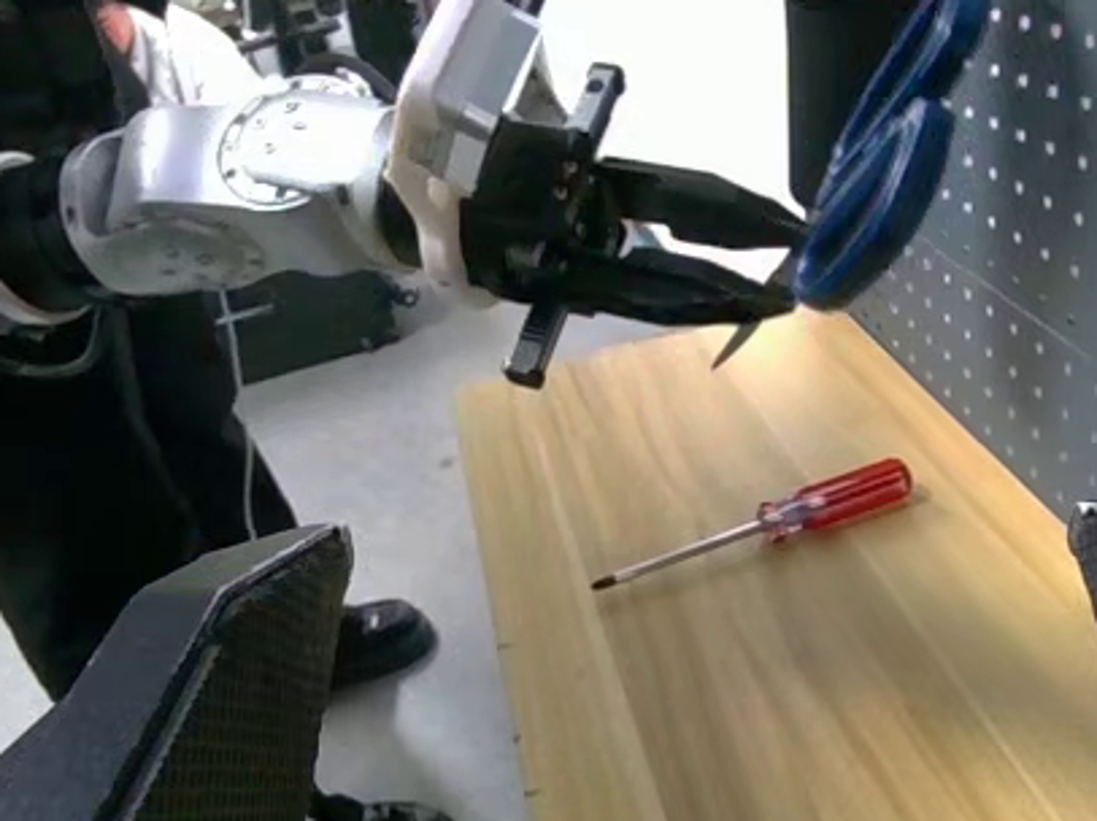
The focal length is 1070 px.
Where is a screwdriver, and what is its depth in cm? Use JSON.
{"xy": [876, 487], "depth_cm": 56.8}
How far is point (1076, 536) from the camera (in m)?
0.105
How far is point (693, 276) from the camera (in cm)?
36.9
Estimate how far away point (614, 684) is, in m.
0.505
